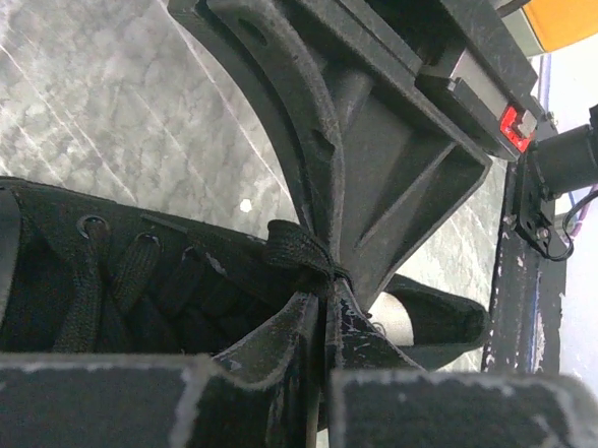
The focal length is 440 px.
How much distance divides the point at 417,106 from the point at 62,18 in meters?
0.17

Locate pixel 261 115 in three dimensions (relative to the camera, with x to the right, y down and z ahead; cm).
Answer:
(-1.1, -3.3, 13.7)

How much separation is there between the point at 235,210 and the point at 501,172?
12.12 inches

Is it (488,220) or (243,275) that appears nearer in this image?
(243,275)

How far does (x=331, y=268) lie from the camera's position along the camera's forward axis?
138 millimetres

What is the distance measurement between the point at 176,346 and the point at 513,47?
0.14 metres

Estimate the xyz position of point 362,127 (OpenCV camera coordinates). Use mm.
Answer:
(19, -28, 128)

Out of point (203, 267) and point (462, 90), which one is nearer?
point (462, 90)

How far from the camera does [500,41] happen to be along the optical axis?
11.1 cm

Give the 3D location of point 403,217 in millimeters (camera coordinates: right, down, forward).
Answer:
(37, -2, 154)

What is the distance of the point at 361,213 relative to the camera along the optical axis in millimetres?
142

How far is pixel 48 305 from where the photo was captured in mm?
134

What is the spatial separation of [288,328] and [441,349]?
132 millimetres

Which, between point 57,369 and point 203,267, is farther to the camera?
point 203,267

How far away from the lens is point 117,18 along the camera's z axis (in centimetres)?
21.7

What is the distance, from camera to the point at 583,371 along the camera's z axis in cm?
42.3

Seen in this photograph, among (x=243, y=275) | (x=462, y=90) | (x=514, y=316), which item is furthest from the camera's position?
(x=514, y=316)

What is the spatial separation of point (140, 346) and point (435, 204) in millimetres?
109

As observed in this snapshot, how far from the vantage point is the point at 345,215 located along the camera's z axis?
5.47 inches

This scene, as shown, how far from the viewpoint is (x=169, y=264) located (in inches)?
5.94

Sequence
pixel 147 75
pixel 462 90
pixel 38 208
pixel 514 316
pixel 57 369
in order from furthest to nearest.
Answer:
pixel 514 316, pixel 147 75, pixel 38 208, pixel 462 90, pixel 57 369

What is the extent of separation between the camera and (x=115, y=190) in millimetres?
197

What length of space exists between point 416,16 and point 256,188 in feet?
0.47
